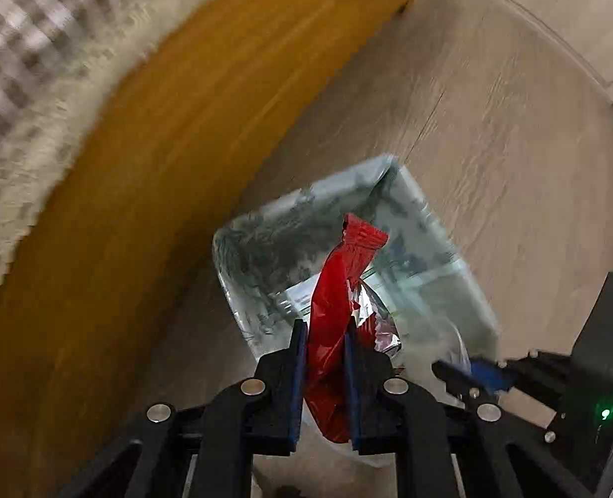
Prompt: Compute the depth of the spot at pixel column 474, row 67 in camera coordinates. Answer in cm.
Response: about 57.6 cm

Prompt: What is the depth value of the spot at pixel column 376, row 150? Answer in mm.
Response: about 504 mm

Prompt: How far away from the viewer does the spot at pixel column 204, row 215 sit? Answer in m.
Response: about 0.338 m

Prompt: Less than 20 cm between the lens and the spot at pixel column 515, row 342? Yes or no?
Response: no

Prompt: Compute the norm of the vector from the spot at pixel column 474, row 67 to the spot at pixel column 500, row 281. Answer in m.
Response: about 0.521 m

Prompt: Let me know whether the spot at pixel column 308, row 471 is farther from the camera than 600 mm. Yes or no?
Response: no

